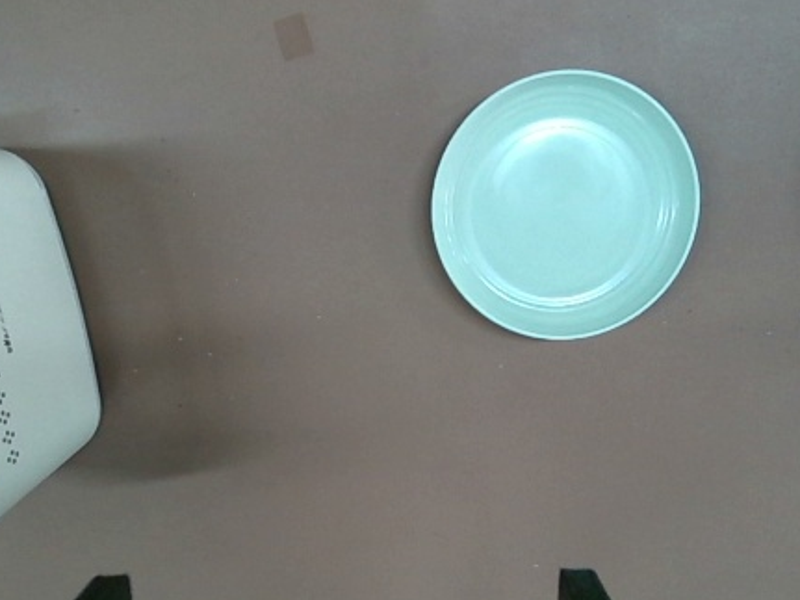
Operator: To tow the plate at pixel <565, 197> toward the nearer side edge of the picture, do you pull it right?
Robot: yes
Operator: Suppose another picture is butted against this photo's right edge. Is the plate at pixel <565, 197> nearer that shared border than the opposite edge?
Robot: yes
